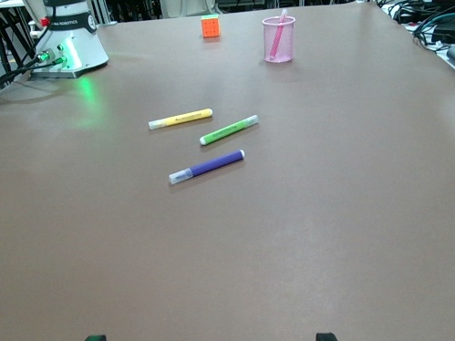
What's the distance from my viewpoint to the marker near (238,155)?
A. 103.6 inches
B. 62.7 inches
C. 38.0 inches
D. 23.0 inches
D
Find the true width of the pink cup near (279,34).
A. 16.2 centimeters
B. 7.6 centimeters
B
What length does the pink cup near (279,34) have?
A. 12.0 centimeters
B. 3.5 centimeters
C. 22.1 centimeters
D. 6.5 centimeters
A
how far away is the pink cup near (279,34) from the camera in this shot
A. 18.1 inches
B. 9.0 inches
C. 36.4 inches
C
